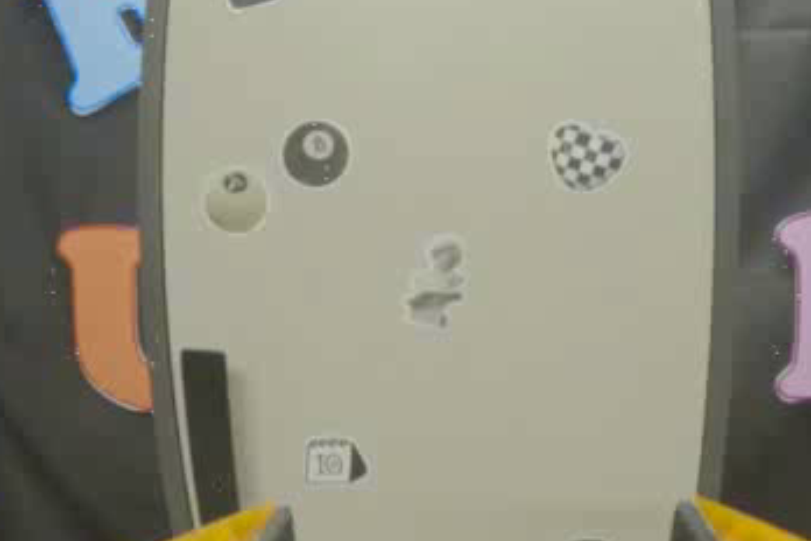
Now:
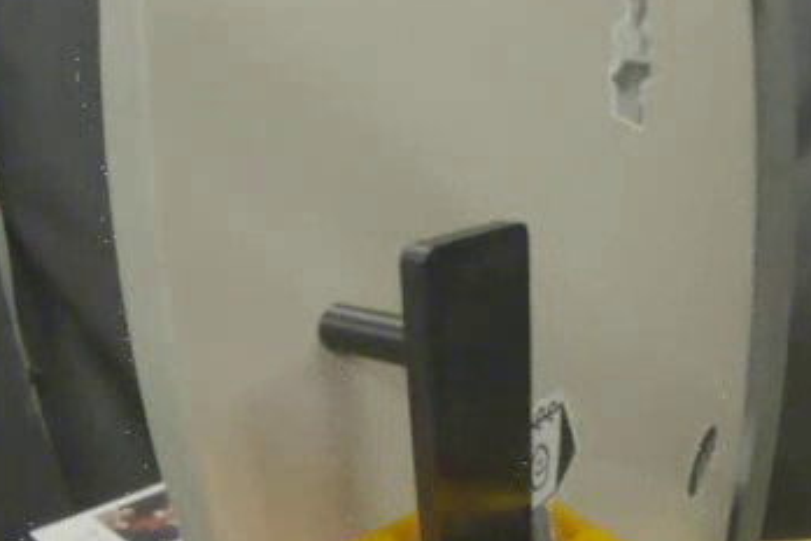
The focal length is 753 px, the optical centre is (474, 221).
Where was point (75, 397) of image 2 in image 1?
[3, 490]
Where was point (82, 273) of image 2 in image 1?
[10, 373]
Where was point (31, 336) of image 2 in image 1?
out of view
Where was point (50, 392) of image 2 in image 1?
out of view
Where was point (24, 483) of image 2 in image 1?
out of view
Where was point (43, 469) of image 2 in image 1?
out of view
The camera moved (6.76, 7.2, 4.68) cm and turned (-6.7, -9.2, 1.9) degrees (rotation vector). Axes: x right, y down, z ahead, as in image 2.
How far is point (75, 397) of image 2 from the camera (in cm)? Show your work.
Match in image 1: (3, 490)
Lens distortion: too large to triangulate
Depth: about 106.0 cm
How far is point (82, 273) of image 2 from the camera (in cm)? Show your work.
Match in image 1: (10, 373)
Lens distortion: too large to triangulate
Depth: about 102.7 cm
